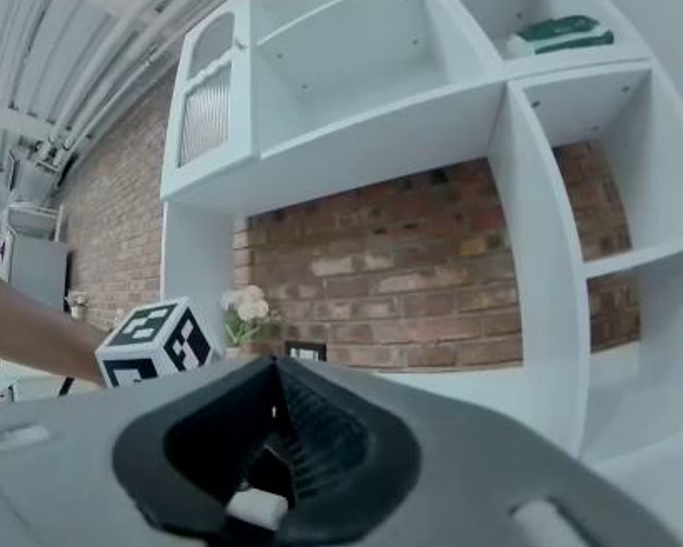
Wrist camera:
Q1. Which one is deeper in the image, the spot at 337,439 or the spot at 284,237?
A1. the spot at 284,237

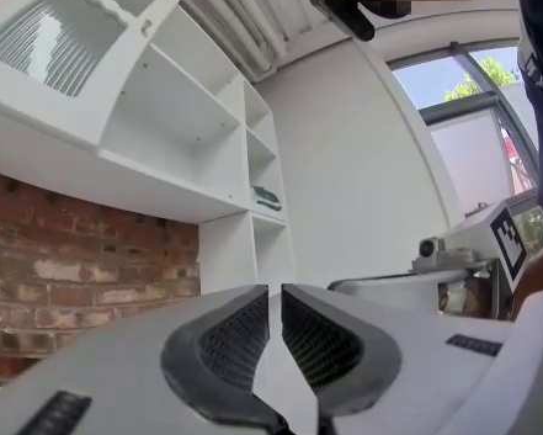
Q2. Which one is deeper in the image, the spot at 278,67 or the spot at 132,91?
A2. the spot at 278,67

